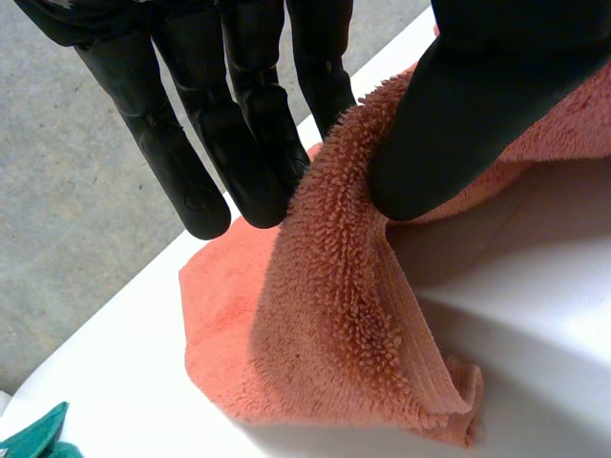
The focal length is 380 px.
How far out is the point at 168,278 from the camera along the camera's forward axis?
0.478 meters

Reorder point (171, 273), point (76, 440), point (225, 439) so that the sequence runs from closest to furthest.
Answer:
point (225, 439) → point (76, 440) → point (171, 273)

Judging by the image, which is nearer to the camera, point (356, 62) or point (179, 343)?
point (179, 343)

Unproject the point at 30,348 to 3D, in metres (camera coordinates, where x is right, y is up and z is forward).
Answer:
(-0.428, -0.181, 0.575)

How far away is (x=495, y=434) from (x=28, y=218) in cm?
64.1

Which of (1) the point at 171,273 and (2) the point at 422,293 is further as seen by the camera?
(1) the point at 171,273

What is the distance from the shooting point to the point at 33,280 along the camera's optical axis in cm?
56.2

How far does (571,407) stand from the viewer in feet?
0.366

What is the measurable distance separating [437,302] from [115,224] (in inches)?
22.24

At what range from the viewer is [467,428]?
12.4 centimetres

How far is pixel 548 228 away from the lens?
0.164 m

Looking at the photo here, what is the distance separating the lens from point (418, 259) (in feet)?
0.653

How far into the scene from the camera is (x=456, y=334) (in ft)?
0.500

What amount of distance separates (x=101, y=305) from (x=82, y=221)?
0.141 m

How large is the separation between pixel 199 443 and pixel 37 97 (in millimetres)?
551

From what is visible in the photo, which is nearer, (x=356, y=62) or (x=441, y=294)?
(x=441, y=294)

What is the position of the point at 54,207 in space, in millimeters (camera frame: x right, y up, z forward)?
(-378, 37, 558)

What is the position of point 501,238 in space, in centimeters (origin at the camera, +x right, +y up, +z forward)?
(9.2, -0.3, 17.6)

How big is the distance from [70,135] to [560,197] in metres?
0.615

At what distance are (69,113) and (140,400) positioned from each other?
460 millimetres

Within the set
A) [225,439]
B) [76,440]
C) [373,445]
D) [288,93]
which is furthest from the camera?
[288,93]

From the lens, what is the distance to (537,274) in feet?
0.493

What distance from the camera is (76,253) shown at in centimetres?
58.2
